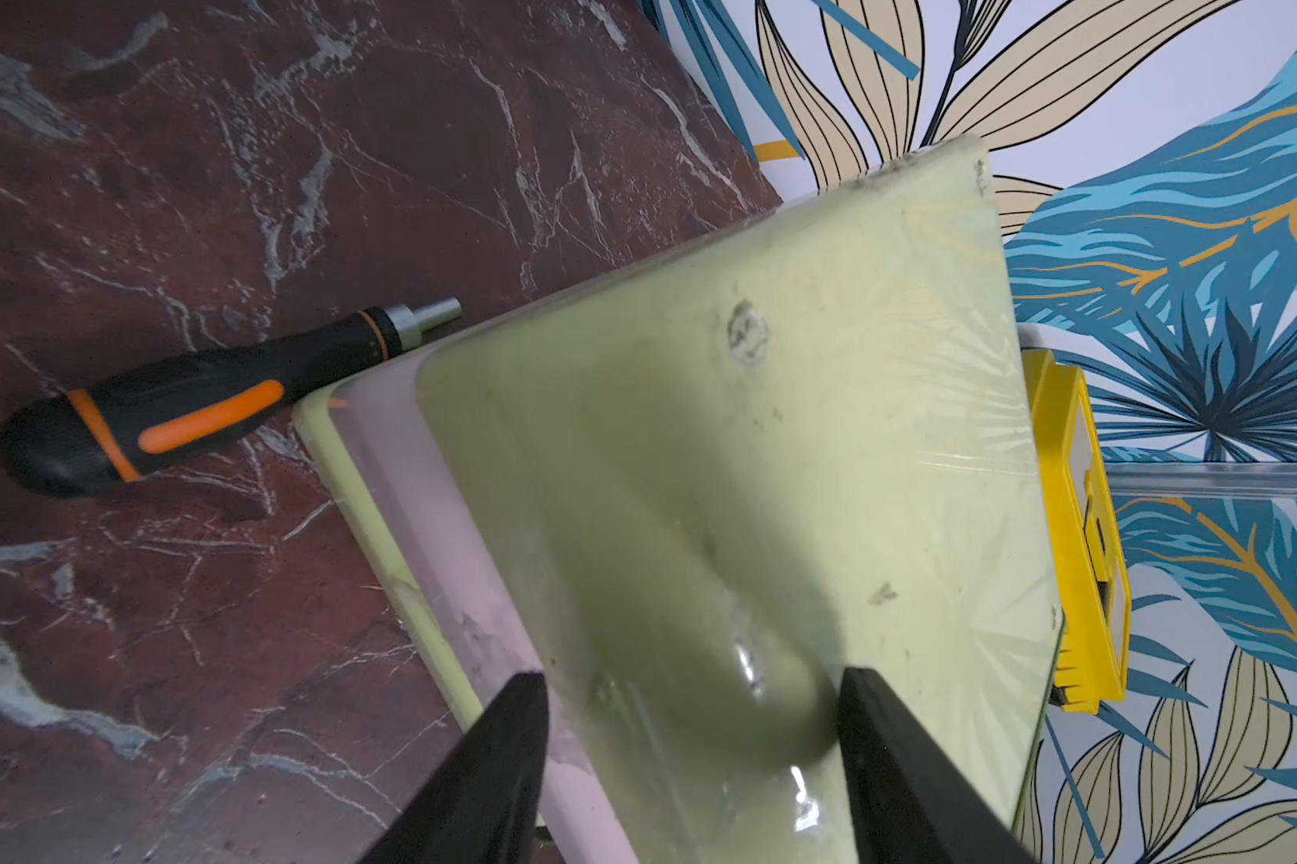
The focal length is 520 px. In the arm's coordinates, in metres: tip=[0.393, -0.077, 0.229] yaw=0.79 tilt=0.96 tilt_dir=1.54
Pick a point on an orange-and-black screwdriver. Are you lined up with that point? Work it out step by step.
Orange-and-black screwdriver: at (156, 416)
Where the gripper would land, going straight down: (690, 691)
Error right in the image ≈ -0.071 m
Error up in the image ≈ 0.055 m
Image right, in the arm's axes = (cos(yaw), sin(yaw)) = (cos(0.79), sin(0.79)) = (0.704, 0.710)
Image up, in the arm's axes = (-sin(yaw), cos(yaw)) = (-0.710, 0.704)
Move = error right × image right + error up × image up = -0.071 × (0.704, 0.710) + 0.055 × (-0.710, 0.704) = (-0.089, -0.012) m
Goal = tip + move = (0.393, -0.077) + (-0.089, -0.012) = (0.304, -0.089) m
Distance to move = √((-0.089)² + (-0.012)²) = 0.090 m
Lined up (within 0.02 m)? 0.090 ≥ 0.02, so no
